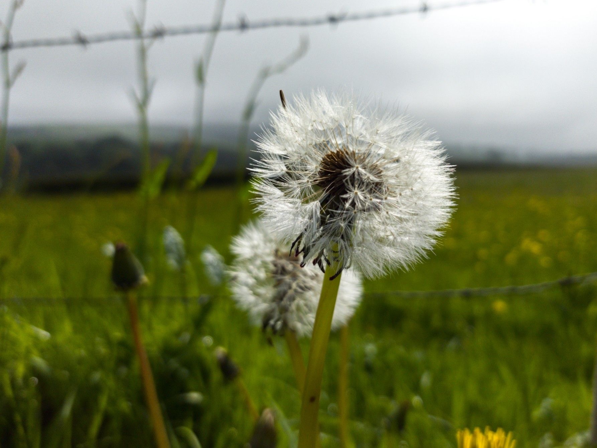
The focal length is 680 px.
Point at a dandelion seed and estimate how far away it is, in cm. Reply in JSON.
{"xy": [351, 183], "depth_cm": 16.9}
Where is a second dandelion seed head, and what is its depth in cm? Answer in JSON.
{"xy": [282, 284], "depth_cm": 20.6}
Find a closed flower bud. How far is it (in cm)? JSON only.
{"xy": [126, 268], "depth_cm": 21.1}
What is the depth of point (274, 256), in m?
0.218
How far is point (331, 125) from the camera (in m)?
0.178
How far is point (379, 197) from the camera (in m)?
0.170
